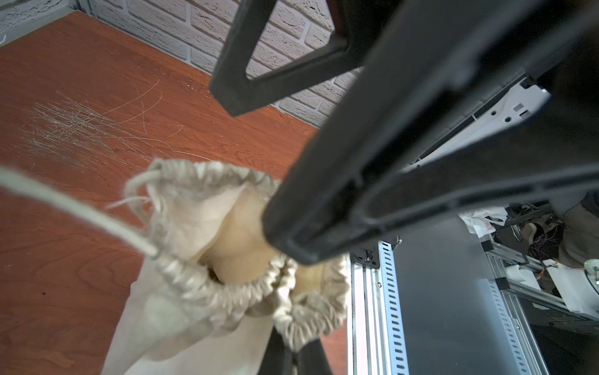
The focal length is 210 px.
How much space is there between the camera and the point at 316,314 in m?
0.079

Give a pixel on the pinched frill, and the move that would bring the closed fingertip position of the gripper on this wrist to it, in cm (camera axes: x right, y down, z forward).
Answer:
(311, 312), offset (0.6, -0.8, -1.5)

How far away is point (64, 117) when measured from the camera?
35.1 centimetres

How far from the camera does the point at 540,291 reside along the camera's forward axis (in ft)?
2.069

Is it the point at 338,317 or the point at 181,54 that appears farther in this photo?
the point at 181,54

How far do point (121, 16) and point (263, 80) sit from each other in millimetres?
684

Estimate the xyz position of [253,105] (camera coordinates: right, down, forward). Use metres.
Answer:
(-0.019, -0.038, 0.097)

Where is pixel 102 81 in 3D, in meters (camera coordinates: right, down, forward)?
(-0.376, -0.205, 0.410)

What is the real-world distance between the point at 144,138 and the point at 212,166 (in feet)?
1.303

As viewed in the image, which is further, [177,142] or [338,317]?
[177,142]

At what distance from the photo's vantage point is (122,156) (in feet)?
1.172

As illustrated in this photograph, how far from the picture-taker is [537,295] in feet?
2.042

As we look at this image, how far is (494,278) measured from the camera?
60.3 cm

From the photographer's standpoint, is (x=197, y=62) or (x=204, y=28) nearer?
(x=204, y=28)

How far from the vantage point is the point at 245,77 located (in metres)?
0.093

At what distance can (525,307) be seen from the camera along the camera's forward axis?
596 millimetres

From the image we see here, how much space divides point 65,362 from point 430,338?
1.878 feet

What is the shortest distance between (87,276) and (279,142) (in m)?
0.400
